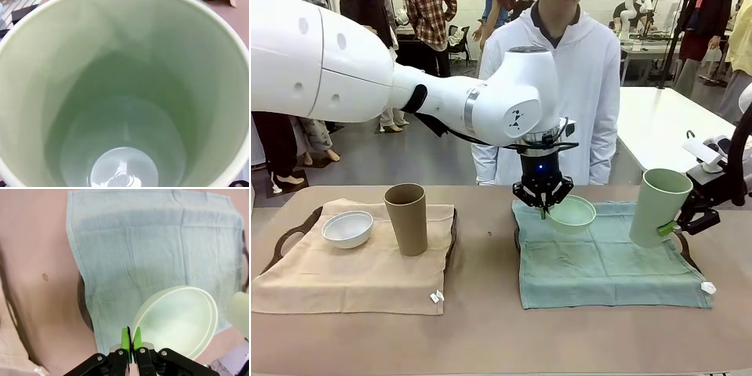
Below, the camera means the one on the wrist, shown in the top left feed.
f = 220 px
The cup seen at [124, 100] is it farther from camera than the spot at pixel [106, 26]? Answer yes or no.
yes
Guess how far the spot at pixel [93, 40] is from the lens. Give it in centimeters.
approx. 12.1 cm
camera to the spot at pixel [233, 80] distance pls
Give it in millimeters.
approx. 88 mm
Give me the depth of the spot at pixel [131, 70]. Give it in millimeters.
approx. 138 mm
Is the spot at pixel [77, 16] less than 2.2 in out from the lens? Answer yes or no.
no
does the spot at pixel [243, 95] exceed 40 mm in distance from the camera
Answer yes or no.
yes
